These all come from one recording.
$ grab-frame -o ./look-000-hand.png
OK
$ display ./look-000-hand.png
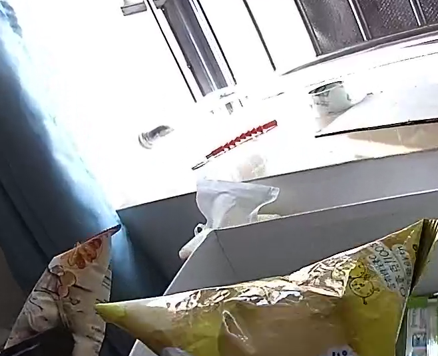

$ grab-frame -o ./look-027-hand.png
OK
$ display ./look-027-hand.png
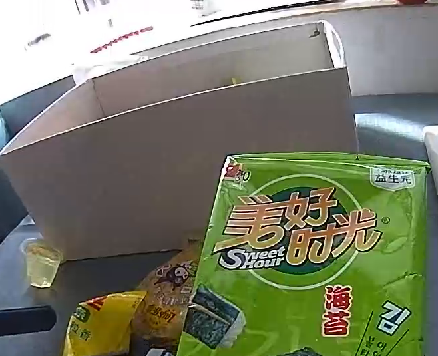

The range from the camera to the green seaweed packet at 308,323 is 10.2 centimetres.
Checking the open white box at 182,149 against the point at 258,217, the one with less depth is the point at 258,217.
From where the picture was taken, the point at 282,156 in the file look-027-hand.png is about 14.2 centimetres away.
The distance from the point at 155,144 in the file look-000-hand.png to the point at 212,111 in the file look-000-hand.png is 24.4 centimetres.
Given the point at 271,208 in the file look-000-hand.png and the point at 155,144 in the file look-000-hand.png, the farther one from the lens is the point at 155,144 in the file look-000-hand.png.
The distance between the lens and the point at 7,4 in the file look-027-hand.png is 83.0 centimetres.
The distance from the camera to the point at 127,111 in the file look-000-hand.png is 94.3 centimetres.
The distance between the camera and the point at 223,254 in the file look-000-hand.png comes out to 46.1 centimetres.
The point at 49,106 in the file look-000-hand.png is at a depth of 70.4 centimetres.
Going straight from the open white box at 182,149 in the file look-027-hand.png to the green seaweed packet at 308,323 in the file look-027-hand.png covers 18.6 centimetres.
